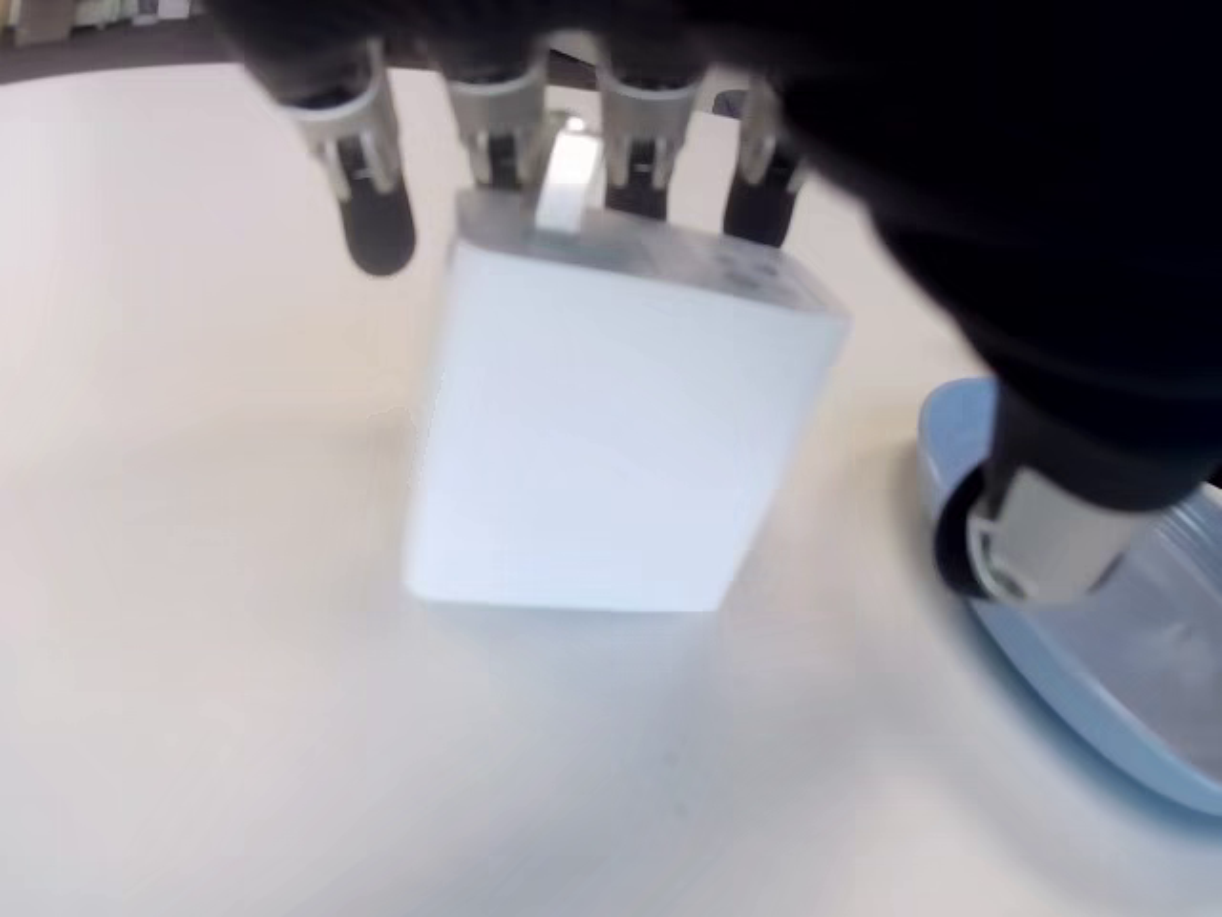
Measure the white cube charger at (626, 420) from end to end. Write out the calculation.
Actual size ≈ 6.5 cm
Edge pixels: (596, 610), (658, 223)
Size in pixels = √((658 - 596)² + (610 - 223)²) = 392 px
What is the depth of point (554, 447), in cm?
11.4
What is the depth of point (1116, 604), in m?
0.181
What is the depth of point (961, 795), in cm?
11.9
